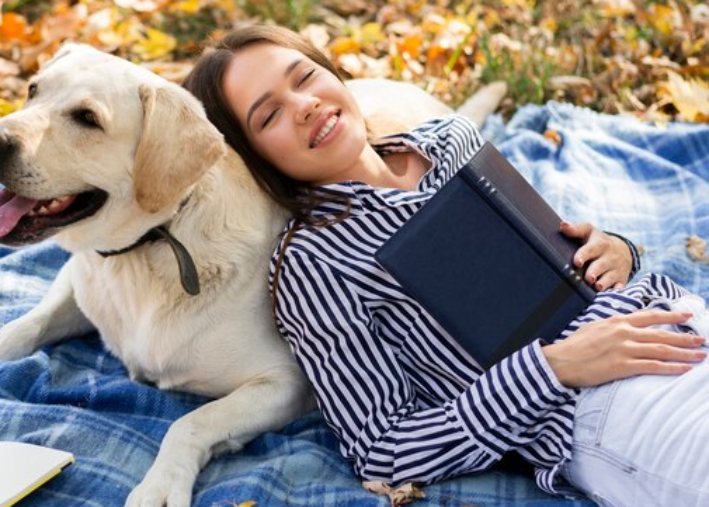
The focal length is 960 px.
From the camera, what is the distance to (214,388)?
9.84 feet

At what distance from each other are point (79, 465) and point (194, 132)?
0.99 m

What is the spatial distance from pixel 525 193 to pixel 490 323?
0.48 m

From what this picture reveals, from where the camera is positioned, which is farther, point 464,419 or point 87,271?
point 87,271

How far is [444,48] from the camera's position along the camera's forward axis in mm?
5239

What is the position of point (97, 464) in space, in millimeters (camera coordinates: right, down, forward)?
(-727, 596, 2689)

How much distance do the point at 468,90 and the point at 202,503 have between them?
9.98 feet

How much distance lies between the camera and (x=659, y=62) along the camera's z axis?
4.96 metres

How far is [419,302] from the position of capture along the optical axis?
2642mm

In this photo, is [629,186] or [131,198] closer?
[131,198]

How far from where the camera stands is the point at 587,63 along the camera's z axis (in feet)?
16.7

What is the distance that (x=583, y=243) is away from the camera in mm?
2999

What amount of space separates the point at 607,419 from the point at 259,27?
1.63m

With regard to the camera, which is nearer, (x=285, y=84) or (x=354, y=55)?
(x=285, y=84)

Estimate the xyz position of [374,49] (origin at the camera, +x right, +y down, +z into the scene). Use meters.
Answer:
(0.11, -1.16, 5.46)

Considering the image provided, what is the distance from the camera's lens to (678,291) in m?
2.86

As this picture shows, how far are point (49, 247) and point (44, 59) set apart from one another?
5.26 feet

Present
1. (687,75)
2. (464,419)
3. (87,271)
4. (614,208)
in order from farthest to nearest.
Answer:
(687,75) > (614,208) > (87,271) > (464,419)

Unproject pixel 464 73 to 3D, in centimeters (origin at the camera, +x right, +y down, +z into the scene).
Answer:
(59, -97, 521)

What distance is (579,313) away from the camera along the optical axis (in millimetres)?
2747

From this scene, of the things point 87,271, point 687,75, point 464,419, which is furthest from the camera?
point 687,75

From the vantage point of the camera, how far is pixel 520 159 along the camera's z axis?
14.1 ft

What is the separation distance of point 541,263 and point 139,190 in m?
1.14
